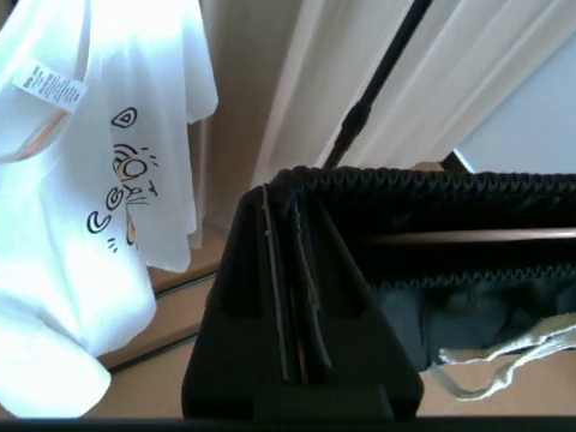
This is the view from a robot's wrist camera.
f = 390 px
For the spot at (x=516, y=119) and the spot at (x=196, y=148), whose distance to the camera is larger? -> spot at (x=516, y=119)
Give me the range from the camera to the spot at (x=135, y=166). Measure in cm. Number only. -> 55.9
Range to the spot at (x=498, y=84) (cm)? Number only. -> 133.8
